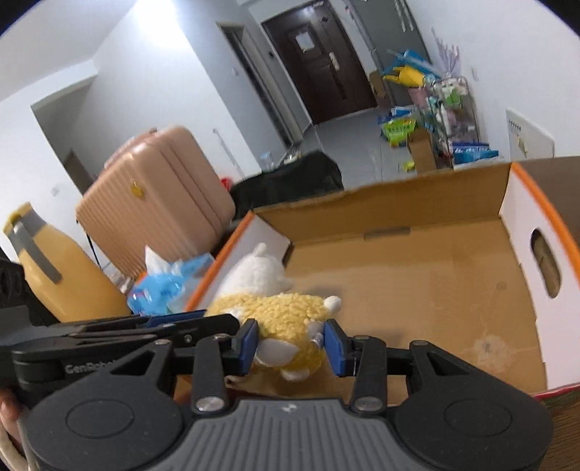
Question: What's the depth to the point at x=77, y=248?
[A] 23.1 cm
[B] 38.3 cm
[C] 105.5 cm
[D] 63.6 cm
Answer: B

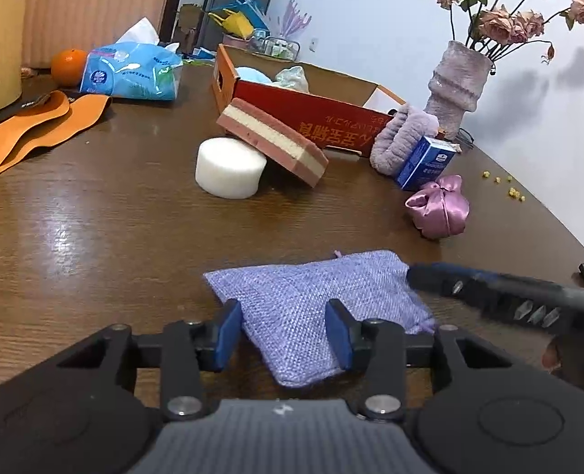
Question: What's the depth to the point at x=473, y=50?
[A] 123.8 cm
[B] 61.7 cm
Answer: B

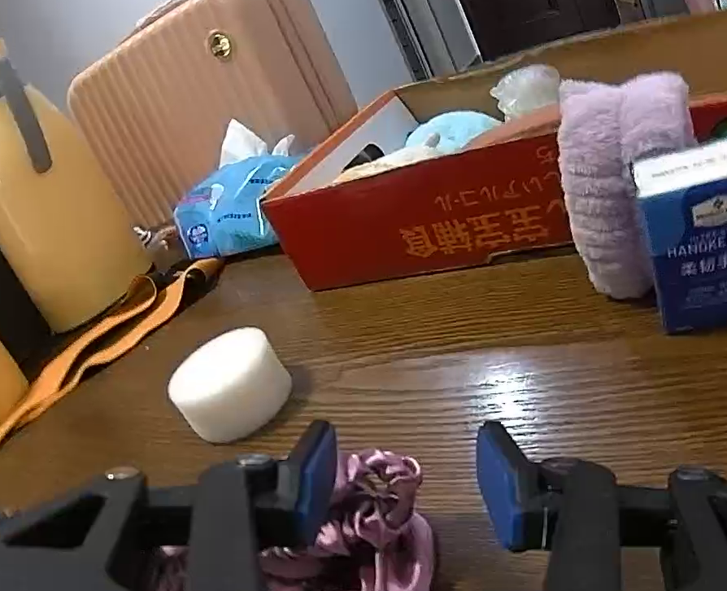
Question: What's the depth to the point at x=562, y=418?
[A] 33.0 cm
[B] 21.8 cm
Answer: B

